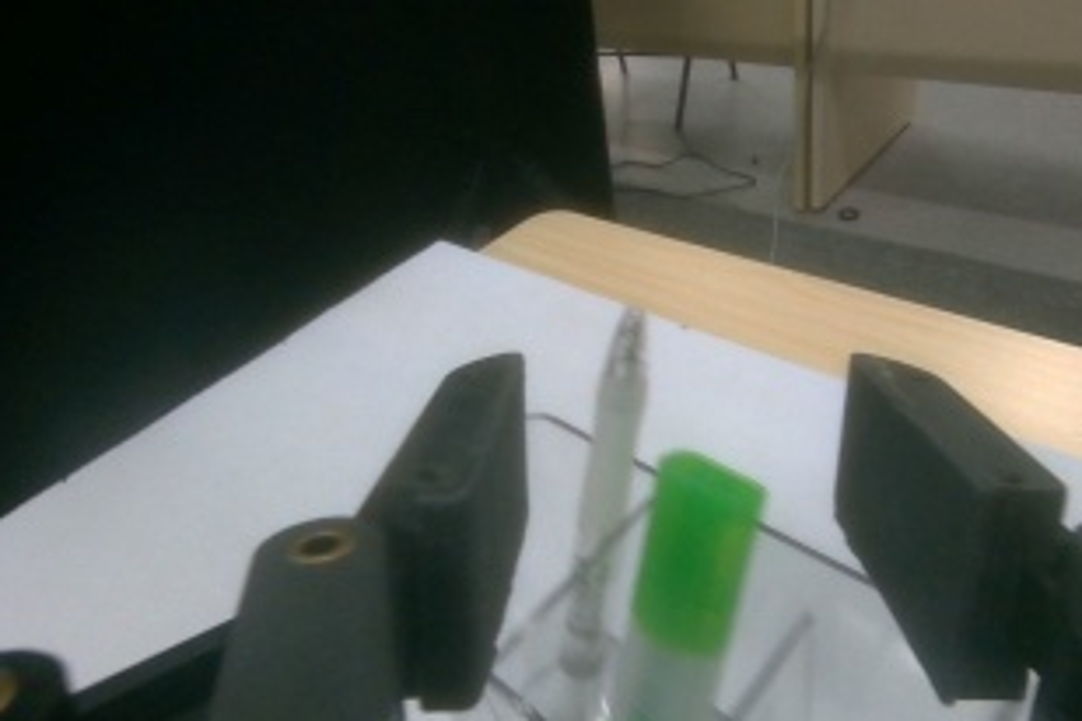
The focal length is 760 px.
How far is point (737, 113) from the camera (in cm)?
228.2
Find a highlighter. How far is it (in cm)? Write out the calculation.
Location: (705, 502)
Edge pixels: (631, 612), (731, 634)
Size in the image = sqrt((731 - 631)^2 + (634 - 612)^2) = 102 px
Physical size: about 2.3 cm
Depth = focal length * physical size / size in the image = 760 * 2.3 / 102 = 17.1 cm
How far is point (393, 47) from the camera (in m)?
1.085
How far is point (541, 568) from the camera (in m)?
0.289
